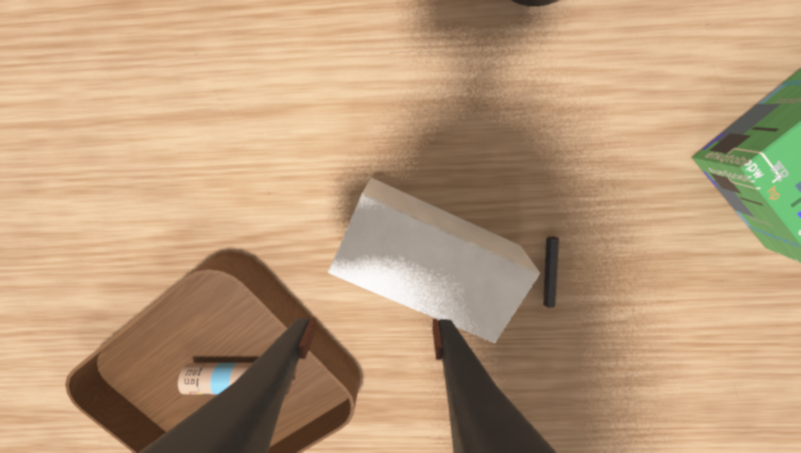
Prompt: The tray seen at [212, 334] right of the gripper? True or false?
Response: False.

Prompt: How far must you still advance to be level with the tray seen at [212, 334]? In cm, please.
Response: 8.7 cm.

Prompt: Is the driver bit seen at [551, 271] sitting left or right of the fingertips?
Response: Right.

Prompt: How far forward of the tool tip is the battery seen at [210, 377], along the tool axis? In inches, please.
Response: 2.8 in.

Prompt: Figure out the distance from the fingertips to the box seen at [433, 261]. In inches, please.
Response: 2.1 in.

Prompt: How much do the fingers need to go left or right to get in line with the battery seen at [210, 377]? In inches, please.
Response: 4.2 in left.

